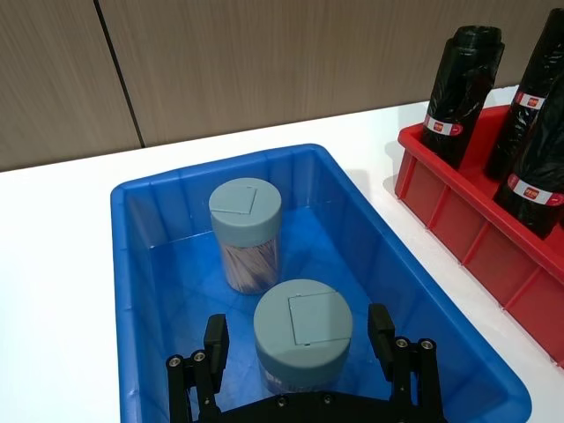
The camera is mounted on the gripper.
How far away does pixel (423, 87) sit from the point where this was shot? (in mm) 520 mm
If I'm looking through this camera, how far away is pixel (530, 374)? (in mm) 238 mm
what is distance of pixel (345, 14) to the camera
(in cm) 40.8 cm
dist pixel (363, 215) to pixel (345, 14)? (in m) 0.283 m
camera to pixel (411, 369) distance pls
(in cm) 15.2 cm
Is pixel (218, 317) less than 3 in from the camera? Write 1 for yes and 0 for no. 0
